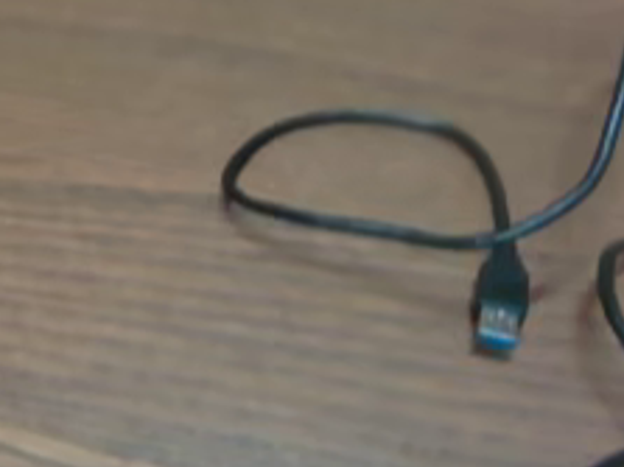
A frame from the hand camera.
(1) Report the depth value at the point at (468,398). Give it in cm. Just the number.
Solution: 30.5
(2) What distance separates the point at (71,90) from the camera (cm)? Just the number.
Solution: 38.4
(3) Quick one: how much further out is the point at (141,191) than the point at (107,345) (cm)? Just the number.
Solution: 5.2
